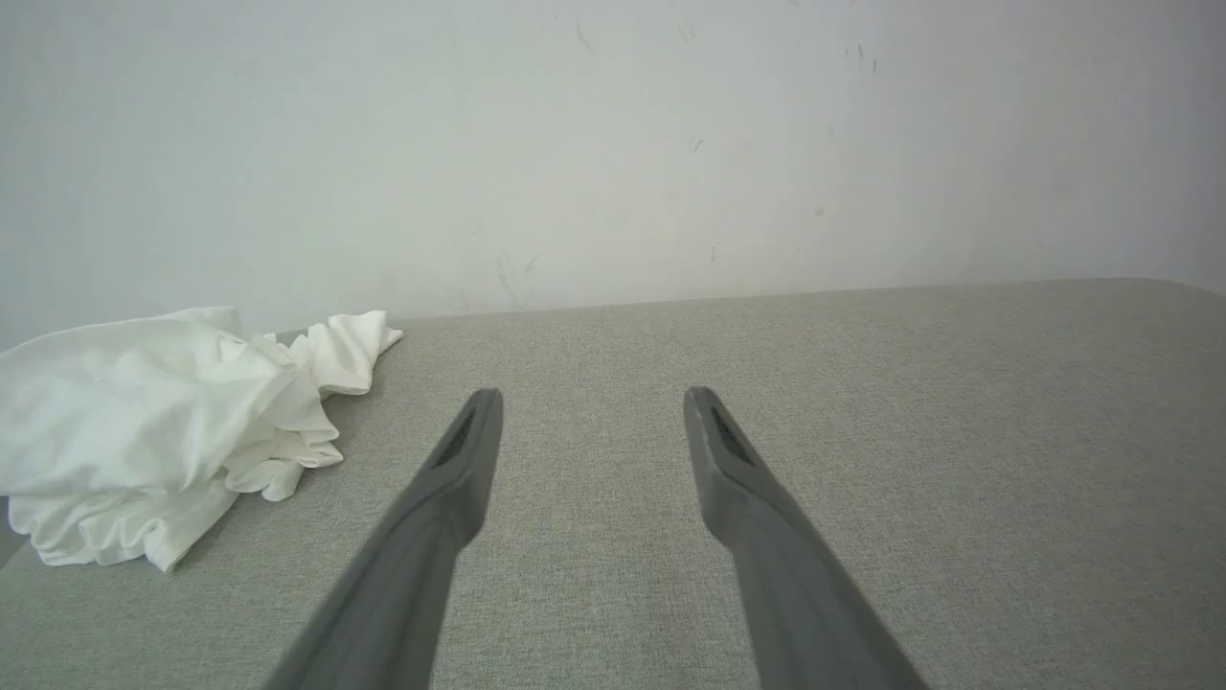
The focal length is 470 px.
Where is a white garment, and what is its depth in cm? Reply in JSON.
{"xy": [164, 415], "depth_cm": 23.1}
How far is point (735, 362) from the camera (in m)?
0.361
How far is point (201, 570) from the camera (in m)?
0.243
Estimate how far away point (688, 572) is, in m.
0.224
